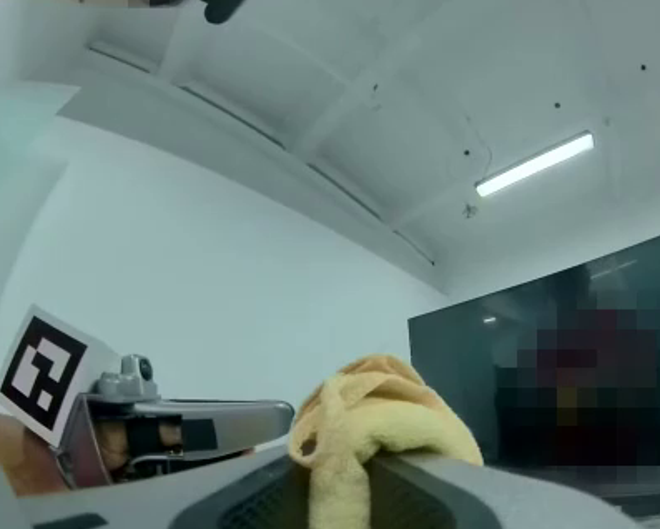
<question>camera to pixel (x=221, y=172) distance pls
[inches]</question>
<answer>~87.4 in.</answer>
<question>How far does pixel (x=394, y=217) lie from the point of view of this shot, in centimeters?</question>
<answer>~343.6 cm.</answer>
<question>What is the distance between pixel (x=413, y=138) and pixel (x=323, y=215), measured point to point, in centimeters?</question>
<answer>~129.3 cm.</answer>
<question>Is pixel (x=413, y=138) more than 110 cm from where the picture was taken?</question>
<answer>Yep.</answer>
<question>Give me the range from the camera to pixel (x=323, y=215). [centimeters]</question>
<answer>~285.9 cm.</answer>
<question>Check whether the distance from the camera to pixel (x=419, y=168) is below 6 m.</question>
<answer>Yep.</answer>
